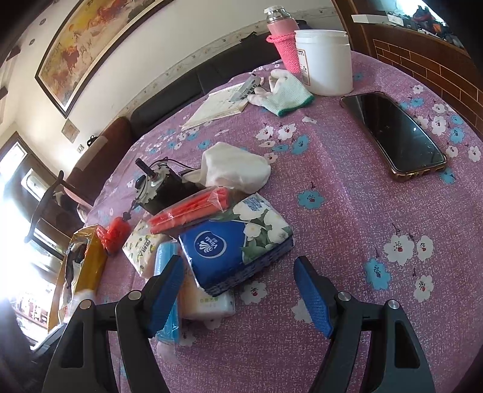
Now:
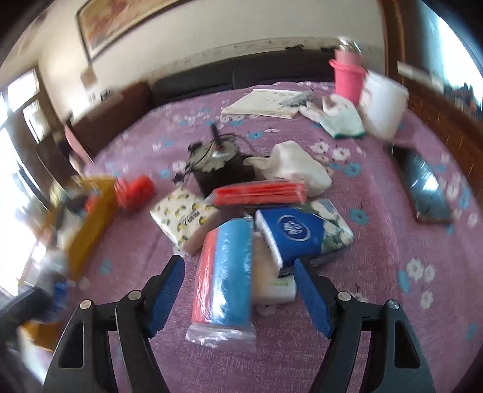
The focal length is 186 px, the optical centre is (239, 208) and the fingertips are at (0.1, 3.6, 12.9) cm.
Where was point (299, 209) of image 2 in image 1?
[217, 220]
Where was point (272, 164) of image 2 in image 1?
[203, 174]
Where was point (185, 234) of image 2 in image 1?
[142, 263]
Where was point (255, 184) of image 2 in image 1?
[180, 204]
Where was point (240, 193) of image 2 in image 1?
[167, 218]
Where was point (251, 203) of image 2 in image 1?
[176, 225]
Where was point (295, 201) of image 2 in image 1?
[215, 211]
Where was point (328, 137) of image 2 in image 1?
[274, 117]
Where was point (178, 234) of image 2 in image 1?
[138, 264]
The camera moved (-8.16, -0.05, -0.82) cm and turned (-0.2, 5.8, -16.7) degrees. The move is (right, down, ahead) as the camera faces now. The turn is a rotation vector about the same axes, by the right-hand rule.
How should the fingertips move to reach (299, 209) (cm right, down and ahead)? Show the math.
Match in image 1: (217, 220)
Lens distortion: small
Without the rotation = (217, 220) rotated by (0.2, -5.8, 16.7) degrees = (195, 210)
Disparity in x = 195 - 299 = -104 px
Pixels from centre = 195 - 239 = -44 px
Depth = (focal length · move right - pixels from centre · move ahead) / disparity = (186 · (-8.16) - (-44) · (-0.82)) / (-104) = (-1517.76 - 36.08) / (-104) = -1553.84 / (-104) = 14.9 cm
Right of the camera ≈ 5.1 cm
Down from the camera ≈ 0.1 cm
From the fingertips = (right, down, depth) - fingertips = (5.1, 0.1, 14.9) - (0.1, 3.6, 12.9) = (5.0, -3.5, 2.0) cm
Between the fingers? no
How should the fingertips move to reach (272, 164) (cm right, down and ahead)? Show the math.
Match in image 1: (203, 174)
Lens distortion: small
Without the rotation = (203, 174) rotated by (0.2, -5.8, 16.7) degrees = (195, 161)
Disparity in x = 195 - 272 = -77 px
Pixels from centre = 195 - 239 = -44 px
Depth = (focal length · move right - pixels from centre · move ahead) / disparity = (186 · (-8.16) - (-44) · (-0.82)) / (-77) = (-1517.76 - 36.08) / (-77) = -1553.84 / (-77) = 20.2 cm
Right of the camera ≈ 3.8 cm
Down from the camera ≈ -4.9 cm
From the fingertips = (right, down, depth) - fingertips = (3.8, -4.9, 20.2) - (0.1, 3.6, 12.9) = (3.7, -8.5, 7.3) cm
Between the fingers? no
